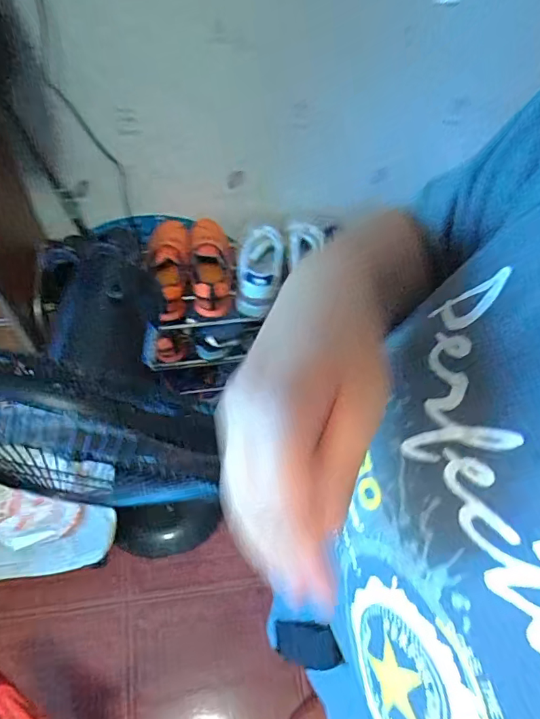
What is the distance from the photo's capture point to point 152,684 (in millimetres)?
1093

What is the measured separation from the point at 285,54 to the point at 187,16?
20.9cm

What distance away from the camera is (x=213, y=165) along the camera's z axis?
100.6cm

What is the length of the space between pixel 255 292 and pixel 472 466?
783mm

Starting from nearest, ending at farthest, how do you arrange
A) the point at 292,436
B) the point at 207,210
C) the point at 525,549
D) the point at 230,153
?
the point at 292,436, the point at 525,549, the point at 230,153, the point at 207,210

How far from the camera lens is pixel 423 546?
0.225 meters

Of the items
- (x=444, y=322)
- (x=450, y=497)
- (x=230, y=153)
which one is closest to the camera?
(x=450, y=497)

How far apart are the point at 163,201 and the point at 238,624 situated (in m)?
1.008

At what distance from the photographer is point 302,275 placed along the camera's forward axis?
247mm

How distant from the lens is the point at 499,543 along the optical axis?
0.201 metres

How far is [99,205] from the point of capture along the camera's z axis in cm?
101.3

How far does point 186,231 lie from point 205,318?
230 mm

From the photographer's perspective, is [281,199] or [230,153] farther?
[281,199]

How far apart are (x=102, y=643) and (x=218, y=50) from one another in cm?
123.9

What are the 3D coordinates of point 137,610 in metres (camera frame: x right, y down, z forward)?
(-0.318, 0.601, 1.128)

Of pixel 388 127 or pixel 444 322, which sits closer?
pixel 444 322

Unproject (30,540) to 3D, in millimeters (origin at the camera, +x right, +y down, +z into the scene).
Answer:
(-494, 375, 971)

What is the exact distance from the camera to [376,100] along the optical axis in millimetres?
1040

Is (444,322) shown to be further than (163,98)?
No

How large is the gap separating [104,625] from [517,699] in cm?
116.3

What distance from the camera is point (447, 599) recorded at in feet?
0.691

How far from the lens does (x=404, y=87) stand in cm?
103.6

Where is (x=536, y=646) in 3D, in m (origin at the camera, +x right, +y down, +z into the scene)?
(0.101, 0.109, 0.183)
